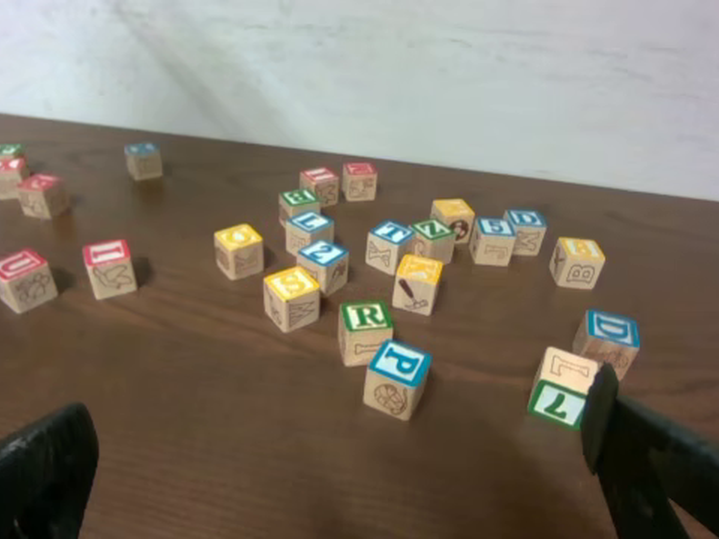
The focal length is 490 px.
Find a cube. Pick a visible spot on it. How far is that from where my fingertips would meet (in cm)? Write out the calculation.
Where the fingertips would meet: at (333, 445), depth ≈ 9.5 cm
Cube: at (397, 367), depth ≈ 27.8 cm
Ahead = object depth − fingertip depth = 27.8 − 9.5 = 18.3 cm
Right of the fingertips ≈ 3.6 cm
Down from the fingertips ≈ 2.3 cm
Distance = √(ahead² + right² + down²) = √(18.3² + 3.6² + 2.3²) = 18.8 cm
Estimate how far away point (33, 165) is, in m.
0.55
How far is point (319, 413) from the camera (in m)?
0.29
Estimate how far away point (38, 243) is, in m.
0.42
